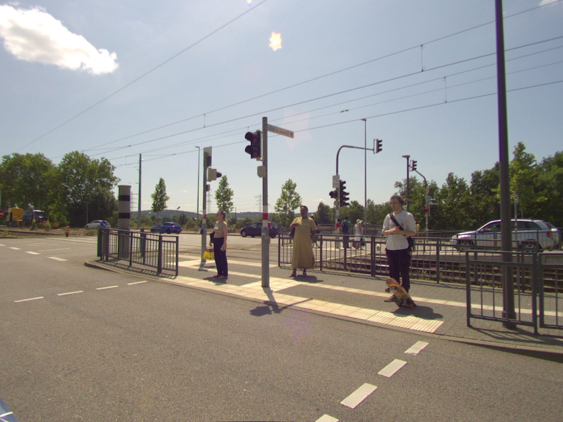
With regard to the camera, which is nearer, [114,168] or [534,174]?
[534,174]

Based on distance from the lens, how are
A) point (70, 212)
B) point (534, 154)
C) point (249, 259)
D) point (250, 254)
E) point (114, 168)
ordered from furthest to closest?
point (114, 168), point (70, 212), point (534, 154), point (250, 254), point (249, 259)

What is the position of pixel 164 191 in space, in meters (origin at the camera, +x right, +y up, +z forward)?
(-18.98, 3.11, 55.44)

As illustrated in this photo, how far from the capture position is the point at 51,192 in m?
63.5

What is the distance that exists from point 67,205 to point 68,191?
275 centimetres

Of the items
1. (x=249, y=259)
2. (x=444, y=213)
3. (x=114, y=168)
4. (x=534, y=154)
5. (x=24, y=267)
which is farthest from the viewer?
(x=114, y=168)

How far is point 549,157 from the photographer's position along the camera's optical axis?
6409 centimetres

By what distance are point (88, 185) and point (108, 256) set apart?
7053 cm

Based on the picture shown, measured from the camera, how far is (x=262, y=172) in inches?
287

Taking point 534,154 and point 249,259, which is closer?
point 249,259

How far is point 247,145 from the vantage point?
7182 millimetres

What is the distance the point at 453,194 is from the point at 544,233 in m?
42.8

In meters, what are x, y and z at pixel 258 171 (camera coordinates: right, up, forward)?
(-0.49, 0.80, 7.33)

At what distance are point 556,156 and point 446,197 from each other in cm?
1986

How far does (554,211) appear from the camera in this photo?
1999 inches

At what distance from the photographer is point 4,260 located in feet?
37.5

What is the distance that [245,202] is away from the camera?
7417 millimetres

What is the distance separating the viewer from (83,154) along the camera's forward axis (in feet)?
218

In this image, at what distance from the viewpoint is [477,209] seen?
5441cm

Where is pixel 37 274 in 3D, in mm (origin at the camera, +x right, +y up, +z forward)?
(-6026, -1531, 8261)

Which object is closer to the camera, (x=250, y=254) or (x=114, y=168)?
(x=250, y=254)

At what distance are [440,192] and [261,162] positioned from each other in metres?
58.5

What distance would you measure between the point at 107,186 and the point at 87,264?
225 feet
